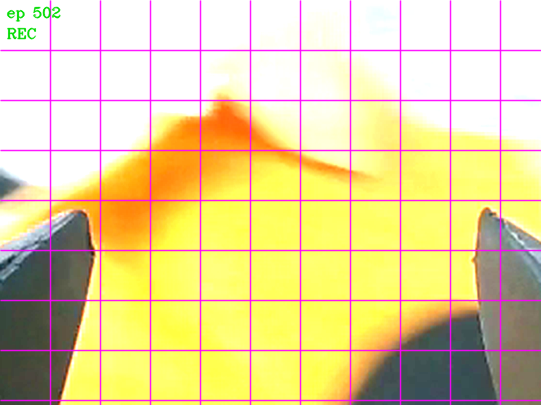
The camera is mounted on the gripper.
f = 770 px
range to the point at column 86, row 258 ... 15.2 cm
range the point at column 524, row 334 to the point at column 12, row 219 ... 24.0 cm
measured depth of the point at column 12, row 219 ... 30.8 cm
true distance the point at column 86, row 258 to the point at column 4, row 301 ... 4.1 cm
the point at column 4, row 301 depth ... 11.1 cm
